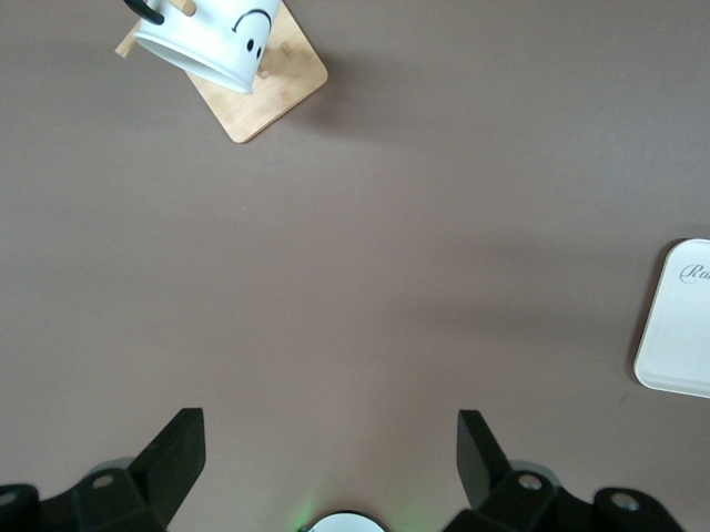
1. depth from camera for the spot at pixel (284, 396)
~67.9 cm
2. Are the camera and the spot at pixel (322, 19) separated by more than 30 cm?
Yep
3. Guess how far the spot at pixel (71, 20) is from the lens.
~59.2 cm
